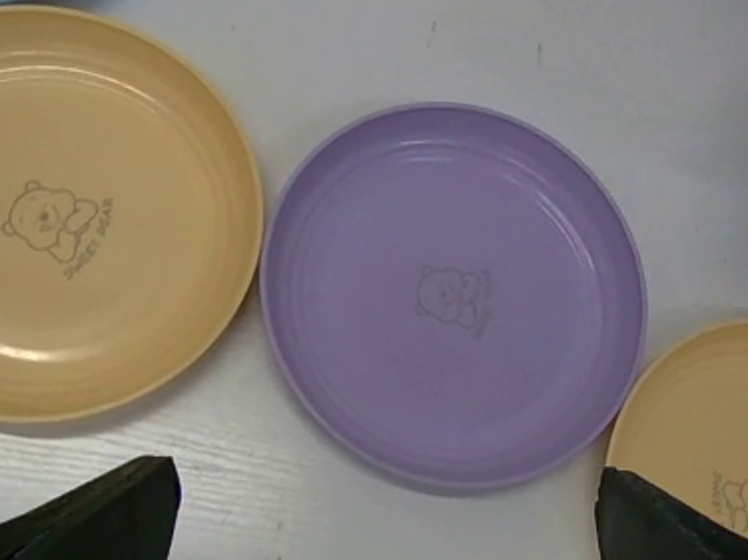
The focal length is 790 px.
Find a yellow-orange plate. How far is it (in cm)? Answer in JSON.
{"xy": [24, 192], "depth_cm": 37.2}
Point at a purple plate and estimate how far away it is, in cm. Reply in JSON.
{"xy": [455, 307], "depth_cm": 41.1}
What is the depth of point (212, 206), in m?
0.39
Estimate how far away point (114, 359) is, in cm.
36.6
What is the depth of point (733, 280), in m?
0.45
